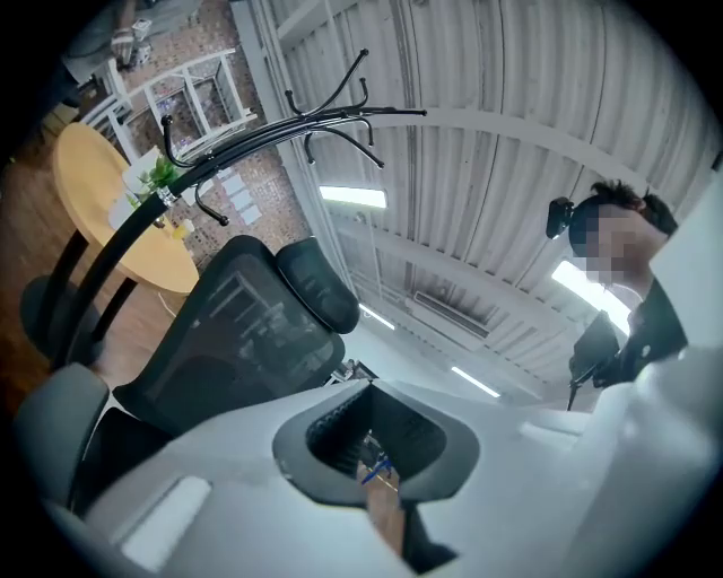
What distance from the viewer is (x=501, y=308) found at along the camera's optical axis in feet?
6.806

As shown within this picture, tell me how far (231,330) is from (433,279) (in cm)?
275.9

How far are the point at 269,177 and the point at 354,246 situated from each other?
1.964 meters

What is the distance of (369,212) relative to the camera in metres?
2.623

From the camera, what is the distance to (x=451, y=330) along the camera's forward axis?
2630mm

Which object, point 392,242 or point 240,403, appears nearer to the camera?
point 240,403

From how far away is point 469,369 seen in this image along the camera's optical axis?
331.7 centimetres

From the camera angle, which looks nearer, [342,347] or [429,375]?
[342,347]

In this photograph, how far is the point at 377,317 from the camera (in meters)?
4.249

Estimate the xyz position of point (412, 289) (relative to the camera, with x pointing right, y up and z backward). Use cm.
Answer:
(91.6, 2.6, -322.2)

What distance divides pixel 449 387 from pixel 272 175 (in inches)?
219.03

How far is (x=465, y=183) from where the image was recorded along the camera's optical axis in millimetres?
1412

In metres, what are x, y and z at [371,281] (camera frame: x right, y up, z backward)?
(0.128, 0.208, -3.803)

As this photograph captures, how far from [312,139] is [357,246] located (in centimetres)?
204.0

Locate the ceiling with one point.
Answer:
(508, 146)

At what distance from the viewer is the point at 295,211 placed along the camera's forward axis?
2817 millimetres

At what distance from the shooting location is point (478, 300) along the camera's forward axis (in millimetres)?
2304

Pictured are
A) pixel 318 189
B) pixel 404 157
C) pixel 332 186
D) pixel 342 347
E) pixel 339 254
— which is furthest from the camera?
pixel 339 254
